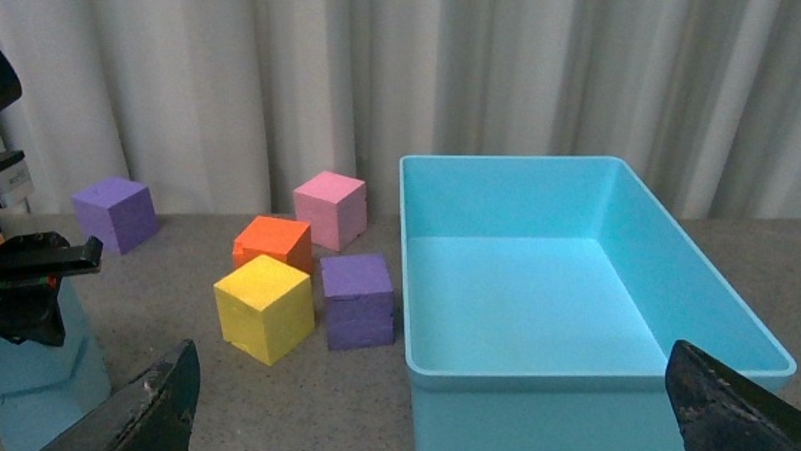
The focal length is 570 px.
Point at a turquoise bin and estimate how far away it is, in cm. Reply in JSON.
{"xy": [553, 281], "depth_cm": 58.5}
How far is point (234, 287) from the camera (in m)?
0.478
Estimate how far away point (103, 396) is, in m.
0.440
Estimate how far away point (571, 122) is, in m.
0.701
